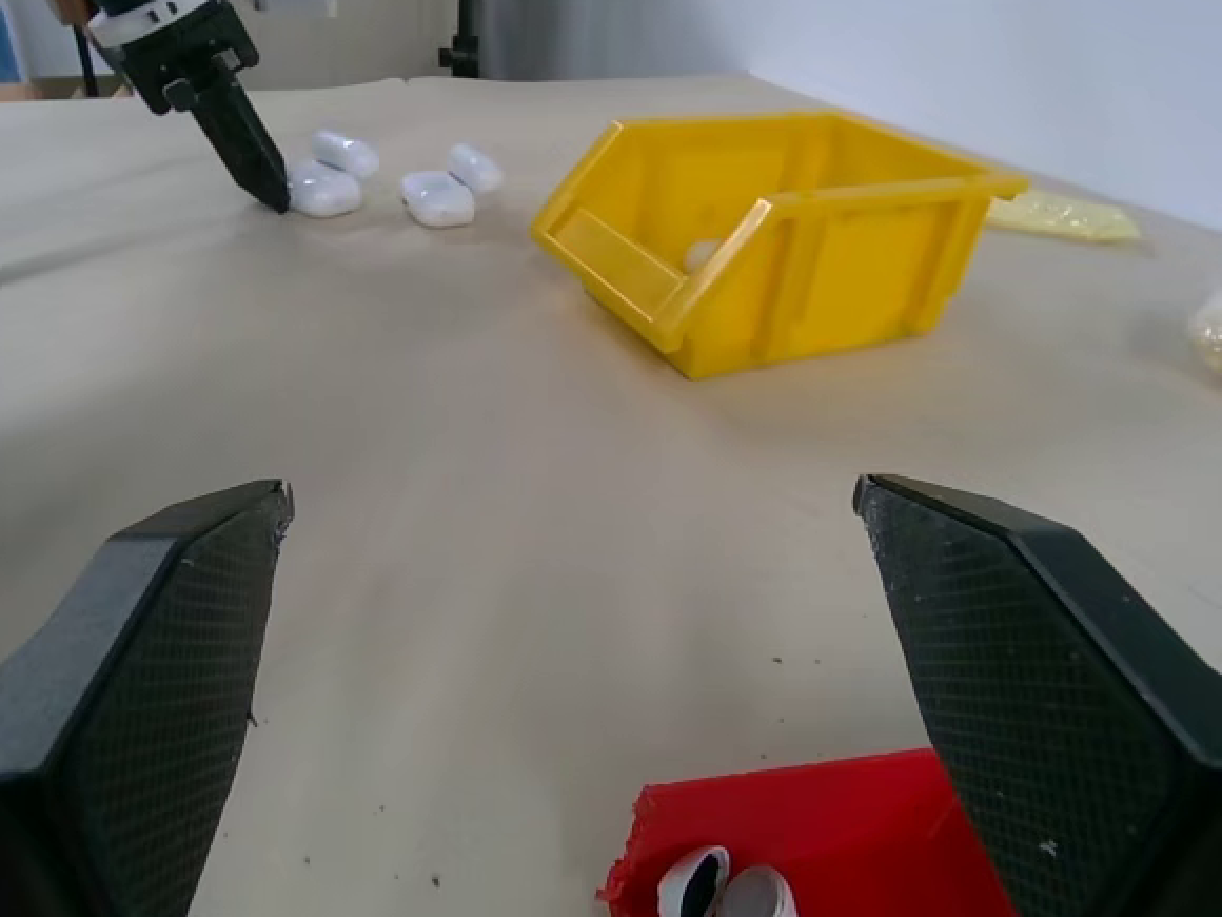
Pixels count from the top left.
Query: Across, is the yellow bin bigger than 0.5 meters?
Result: No
